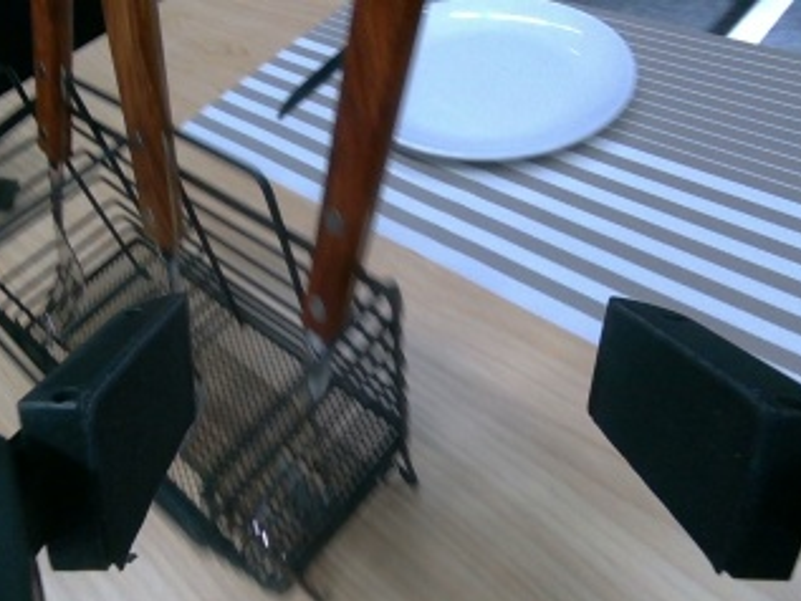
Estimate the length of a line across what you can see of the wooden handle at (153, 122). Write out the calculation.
Real span ~ 1.3 cm
Opposite edges: (127, 128), (169, 120)
Apparent span = sqrt((169 - 127)**2 + (128 - 120)**2) = 43 px
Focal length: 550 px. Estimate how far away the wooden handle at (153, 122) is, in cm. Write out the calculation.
Depth = focal length * real span / apparent span = 550 * 1.3 / 43 = 16.6 cm
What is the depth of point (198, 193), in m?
0.38
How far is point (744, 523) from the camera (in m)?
0.07
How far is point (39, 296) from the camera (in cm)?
34.5
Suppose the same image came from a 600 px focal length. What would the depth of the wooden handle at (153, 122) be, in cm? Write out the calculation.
Depth = focal length * real span / apparent span = 600 * 1.3 / 43 = 18.1 cm
